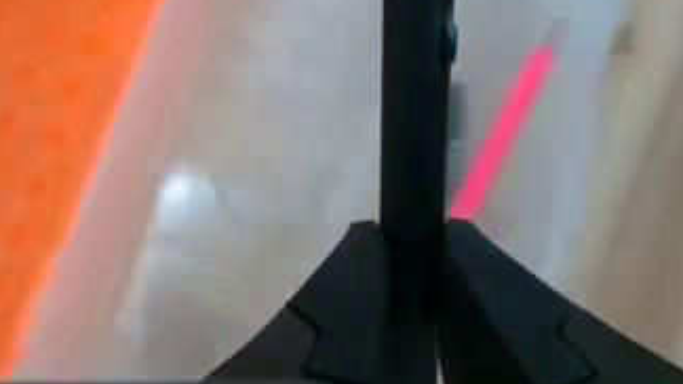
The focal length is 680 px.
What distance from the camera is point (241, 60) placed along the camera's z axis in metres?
0.230

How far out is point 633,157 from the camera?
23.5cm

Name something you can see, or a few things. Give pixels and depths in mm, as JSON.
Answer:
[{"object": "thin black pen", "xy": [412, 87], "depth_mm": 93}]

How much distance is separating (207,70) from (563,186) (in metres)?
0.127

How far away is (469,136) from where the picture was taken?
0.232 metres

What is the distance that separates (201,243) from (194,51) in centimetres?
6.4

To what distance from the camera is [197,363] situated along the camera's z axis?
0.723 ft

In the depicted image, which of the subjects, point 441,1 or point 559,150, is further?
point 559,150

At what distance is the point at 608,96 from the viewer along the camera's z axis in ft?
0.777

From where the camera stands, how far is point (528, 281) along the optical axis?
0.083 m

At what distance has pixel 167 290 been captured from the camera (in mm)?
223

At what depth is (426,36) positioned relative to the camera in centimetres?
9.1

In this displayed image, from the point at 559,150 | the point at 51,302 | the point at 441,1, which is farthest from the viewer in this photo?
the point at 559,150

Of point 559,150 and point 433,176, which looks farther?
point 559,150

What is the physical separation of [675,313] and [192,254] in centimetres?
16.1

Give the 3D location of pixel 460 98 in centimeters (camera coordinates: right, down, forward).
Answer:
(4.1, -3.3, 23.4)

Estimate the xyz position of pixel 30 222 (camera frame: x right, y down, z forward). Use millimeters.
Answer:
(-100, 10, 223)

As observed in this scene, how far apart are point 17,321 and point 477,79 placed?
0.557 ft
